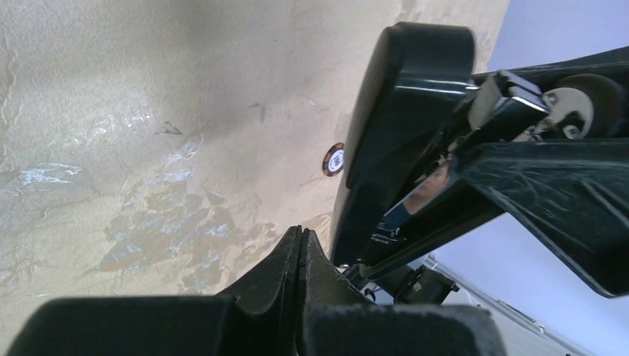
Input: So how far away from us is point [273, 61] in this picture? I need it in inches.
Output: 9.3 in
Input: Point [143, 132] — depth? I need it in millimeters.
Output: 194 mm
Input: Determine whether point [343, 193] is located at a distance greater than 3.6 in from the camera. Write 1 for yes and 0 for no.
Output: 1
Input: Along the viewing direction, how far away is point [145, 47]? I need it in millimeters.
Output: 173 mm
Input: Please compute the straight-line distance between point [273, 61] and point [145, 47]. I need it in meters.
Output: 0.089 m
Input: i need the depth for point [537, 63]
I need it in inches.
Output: 20.6 in
